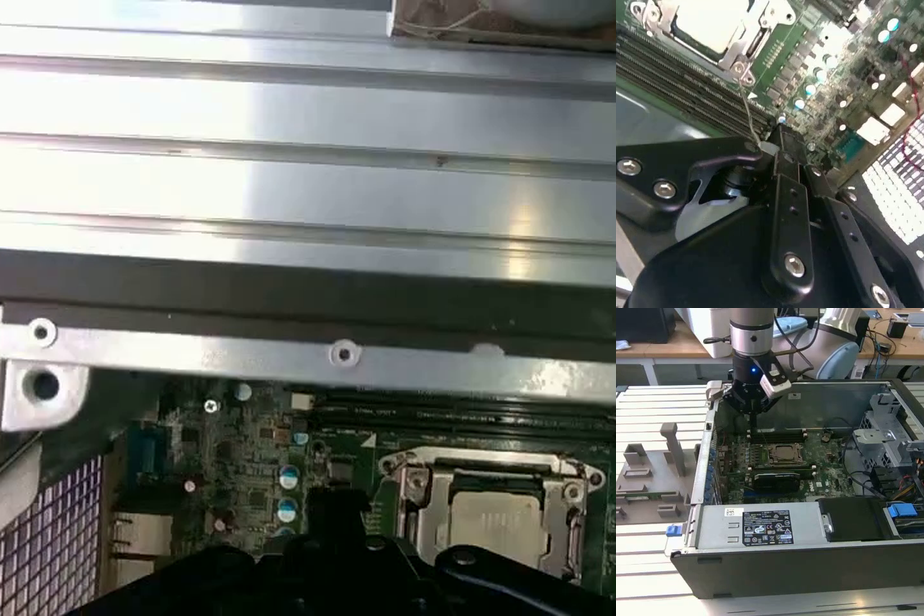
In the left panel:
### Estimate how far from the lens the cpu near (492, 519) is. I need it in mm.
225mm

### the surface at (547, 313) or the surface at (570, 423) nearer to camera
The surface at (547, 313)

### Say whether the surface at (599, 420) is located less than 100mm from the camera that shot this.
No

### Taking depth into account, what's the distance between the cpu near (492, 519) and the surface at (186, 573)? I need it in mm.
169mm

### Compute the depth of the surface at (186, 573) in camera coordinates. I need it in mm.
100mm

